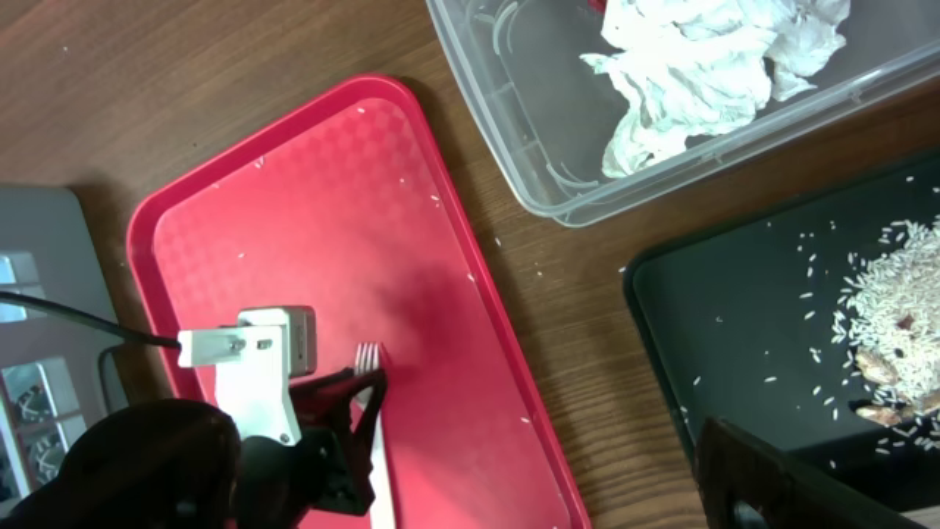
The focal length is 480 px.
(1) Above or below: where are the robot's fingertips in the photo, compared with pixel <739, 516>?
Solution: above
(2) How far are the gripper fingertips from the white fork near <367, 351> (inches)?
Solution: 11.5
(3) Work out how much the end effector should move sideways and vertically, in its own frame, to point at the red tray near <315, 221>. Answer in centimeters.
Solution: 12.5 to the left, 6.0 down
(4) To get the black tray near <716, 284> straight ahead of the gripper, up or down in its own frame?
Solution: down
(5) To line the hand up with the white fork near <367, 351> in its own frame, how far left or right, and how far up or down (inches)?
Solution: 3.1 to the left, 5.8 down
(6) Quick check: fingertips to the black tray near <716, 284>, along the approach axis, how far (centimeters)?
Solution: 21.4
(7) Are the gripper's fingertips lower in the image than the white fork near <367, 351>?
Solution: yes
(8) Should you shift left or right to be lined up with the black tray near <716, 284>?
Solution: right
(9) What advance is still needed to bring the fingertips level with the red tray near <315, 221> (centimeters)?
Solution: 29.7
